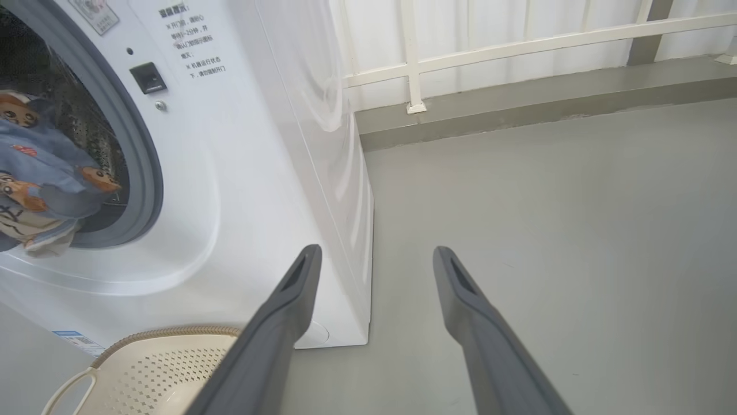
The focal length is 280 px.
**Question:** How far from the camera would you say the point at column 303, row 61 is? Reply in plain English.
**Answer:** That's 12.5 inches.

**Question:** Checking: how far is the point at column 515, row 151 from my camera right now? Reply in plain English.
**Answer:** About 33.3 inches from the camera.

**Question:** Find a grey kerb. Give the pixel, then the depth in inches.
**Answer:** column 517, row 109, 36.4 inches

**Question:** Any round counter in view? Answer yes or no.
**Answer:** No.

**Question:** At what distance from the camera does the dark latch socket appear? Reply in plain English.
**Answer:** Roughly 8.7 inches from the viewpoint.

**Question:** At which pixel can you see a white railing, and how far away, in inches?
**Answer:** column 489, row 48, 35.9 inches

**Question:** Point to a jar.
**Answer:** I can't answer that: there isn't a jar in the photo.

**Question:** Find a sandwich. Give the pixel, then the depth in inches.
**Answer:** I can't see the sandwich here.

